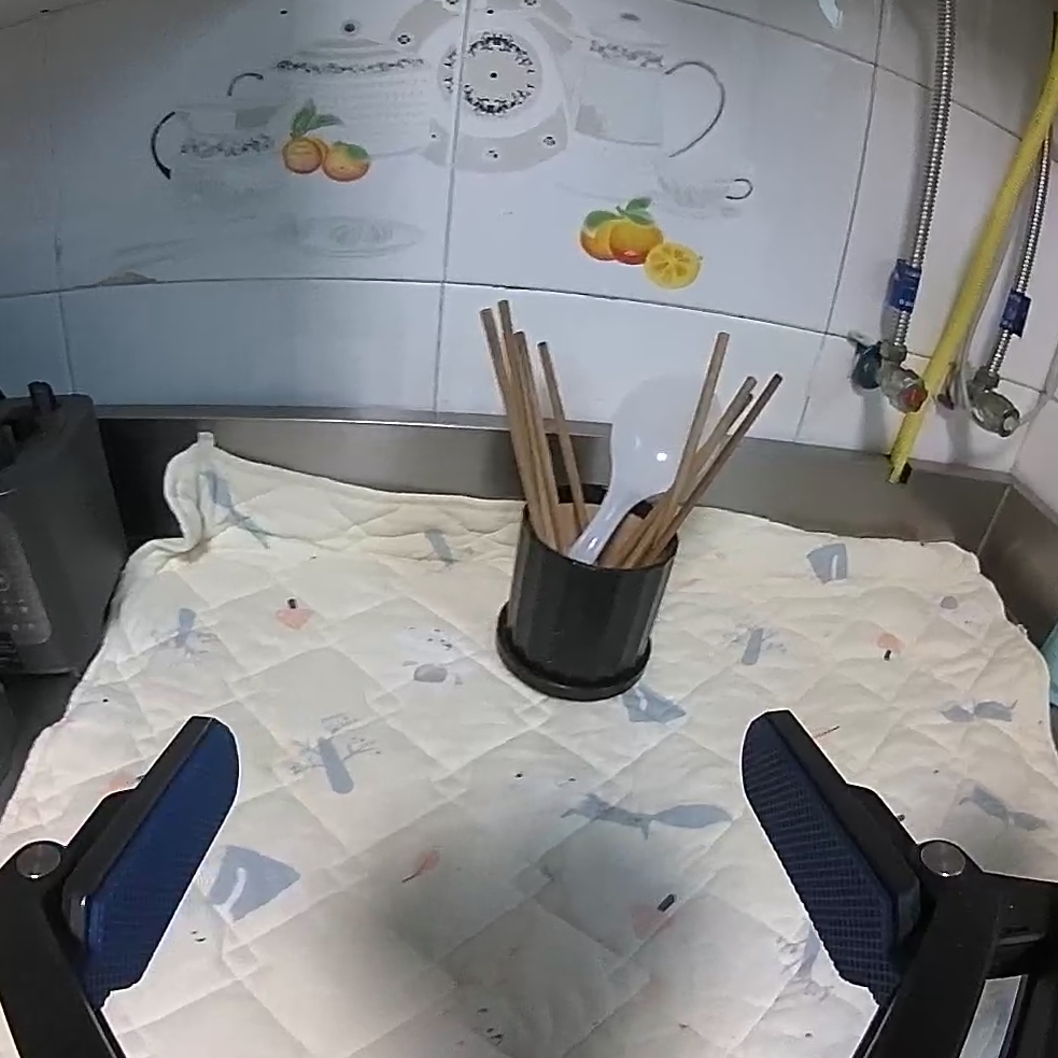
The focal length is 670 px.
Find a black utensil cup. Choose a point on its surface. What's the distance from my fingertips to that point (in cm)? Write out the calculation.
Where the fingertips would meet: at (485, 704), depth ≈ 13.1 cm
Black utensil cup: at (570, 626), depth ≈ 41.2 cm
Ahead = object depth − fingertip depth = 41.2 − 13.1 = 28.1 cm
Right of the fingertips ≈ 5.3 cm
Down from the fingertips ≈ 2.5 cm
Distance = √(ahead² + right² + down²) = √(28.1² + 5.3² + 2.5²) = 28.7 cm
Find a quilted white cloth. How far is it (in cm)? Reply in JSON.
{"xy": [481, 928], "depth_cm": 29.8}
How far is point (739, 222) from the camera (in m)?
0.457
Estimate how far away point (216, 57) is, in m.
0.362
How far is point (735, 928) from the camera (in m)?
0.299
